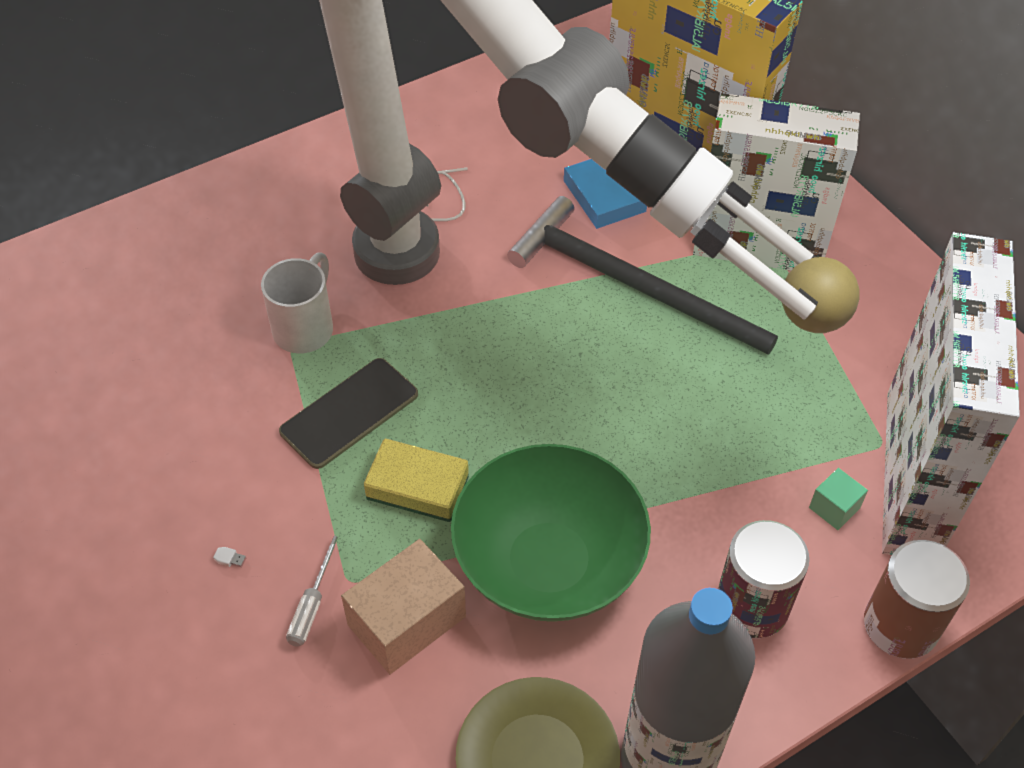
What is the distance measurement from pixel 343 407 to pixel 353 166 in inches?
15.25

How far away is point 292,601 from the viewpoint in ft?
4.21

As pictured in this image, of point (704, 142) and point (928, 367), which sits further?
point (704, 142)

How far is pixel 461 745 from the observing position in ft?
3.87

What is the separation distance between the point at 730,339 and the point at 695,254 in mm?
134

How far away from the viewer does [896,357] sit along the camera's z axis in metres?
1.47

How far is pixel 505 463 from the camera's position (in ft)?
4.32

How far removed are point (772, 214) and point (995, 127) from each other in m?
0.26

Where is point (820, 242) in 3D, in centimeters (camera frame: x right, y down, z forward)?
(36.1, -16.6, 149.9)

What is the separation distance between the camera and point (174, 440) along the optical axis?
1397 mm

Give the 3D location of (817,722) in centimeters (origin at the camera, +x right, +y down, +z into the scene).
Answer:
(28.9, 32.0, 121.0)

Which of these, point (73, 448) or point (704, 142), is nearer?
point (73, 448)

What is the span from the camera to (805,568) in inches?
46.66

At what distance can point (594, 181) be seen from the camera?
1.60 m

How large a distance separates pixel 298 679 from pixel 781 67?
84.0 cm

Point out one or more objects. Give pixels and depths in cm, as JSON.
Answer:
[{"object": "can", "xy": [916, 598], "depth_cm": 116.5}, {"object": "mug", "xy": [303, 318], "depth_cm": 142.1}]

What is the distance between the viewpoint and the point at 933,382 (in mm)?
1204

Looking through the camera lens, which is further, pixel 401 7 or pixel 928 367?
pixel 401 7
